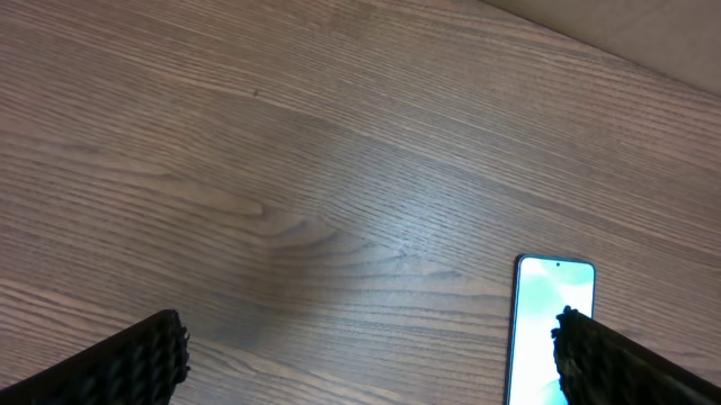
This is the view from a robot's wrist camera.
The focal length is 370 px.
<question>Quick check: fingertips to the phone at (554,280), along the approach axis, how far (m)?</question>
<answer>0.198</answer>
<question>Please report the left/right offset of the phone at (554,280) from the gripper. I need it in m. Positive means left.</question>
<answer>-0.177</answer>
